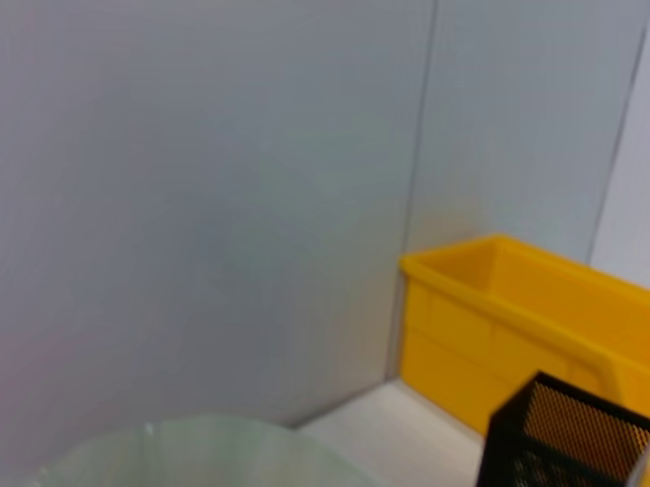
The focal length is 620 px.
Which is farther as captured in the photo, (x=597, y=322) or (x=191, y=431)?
(x=597, y=322)

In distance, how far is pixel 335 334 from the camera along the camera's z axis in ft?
1.608

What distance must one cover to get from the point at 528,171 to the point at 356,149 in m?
0.255

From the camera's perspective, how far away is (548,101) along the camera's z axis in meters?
0.599

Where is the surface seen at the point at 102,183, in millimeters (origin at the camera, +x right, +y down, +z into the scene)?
(-113, -33, 325)

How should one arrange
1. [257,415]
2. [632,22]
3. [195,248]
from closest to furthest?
[195,248]
[257,415]
[632,22]

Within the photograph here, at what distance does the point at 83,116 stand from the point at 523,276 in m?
0.424

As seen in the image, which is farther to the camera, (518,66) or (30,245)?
(518,66)

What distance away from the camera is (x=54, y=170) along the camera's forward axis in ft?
1.010

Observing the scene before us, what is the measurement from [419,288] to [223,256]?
19.2cm

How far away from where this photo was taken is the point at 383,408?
522mm

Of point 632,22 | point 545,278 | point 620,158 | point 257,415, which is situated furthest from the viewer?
point 620,158

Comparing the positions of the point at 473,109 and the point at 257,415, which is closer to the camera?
the point at 257,415

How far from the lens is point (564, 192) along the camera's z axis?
0.689m

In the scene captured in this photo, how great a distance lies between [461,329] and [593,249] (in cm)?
41.9

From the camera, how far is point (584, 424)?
37.4cm

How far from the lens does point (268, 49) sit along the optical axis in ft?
1.189

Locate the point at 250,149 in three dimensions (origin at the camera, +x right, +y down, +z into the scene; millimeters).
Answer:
(-41, -59, 378)

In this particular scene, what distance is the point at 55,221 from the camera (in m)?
0.316

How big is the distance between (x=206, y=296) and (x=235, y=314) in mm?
29

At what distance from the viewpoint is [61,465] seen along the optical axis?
342 mm

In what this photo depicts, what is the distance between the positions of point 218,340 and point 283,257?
2.79 inches

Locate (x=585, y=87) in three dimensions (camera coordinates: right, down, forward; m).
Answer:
(0.273, -0.163, 0.639)
